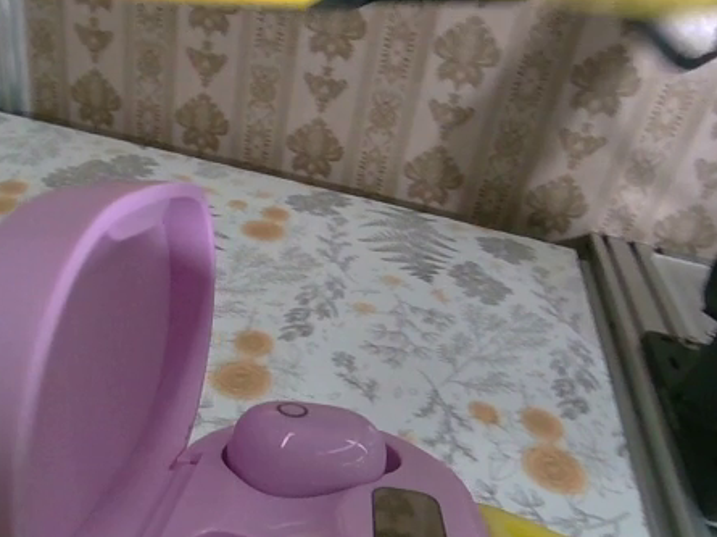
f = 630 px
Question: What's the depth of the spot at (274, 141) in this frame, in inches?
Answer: That's 29.6 inches.

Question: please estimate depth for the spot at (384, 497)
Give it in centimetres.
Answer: Approximately 7.3 centimetres.

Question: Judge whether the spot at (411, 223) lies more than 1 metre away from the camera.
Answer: No

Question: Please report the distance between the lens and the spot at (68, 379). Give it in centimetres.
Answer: Looks like 6.1 centimetres.

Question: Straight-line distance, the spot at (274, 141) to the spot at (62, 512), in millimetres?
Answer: Best guess: 719 millimetres.

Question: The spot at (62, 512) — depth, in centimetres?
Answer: It's 5.8 centimetres away.

